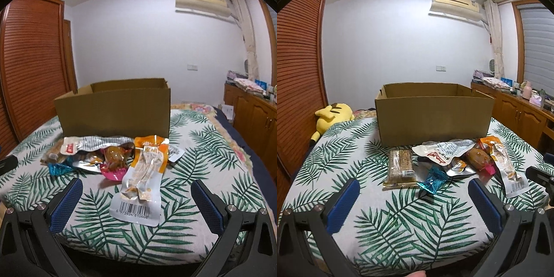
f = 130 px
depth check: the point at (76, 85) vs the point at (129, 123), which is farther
The point at (76, 85).
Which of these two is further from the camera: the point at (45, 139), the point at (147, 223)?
The point at (45, 139).
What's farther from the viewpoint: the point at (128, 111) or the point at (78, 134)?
The point at (78, 134).
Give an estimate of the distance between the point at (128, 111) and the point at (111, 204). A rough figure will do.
8 in.
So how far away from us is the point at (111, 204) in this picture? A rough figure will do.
6 in.
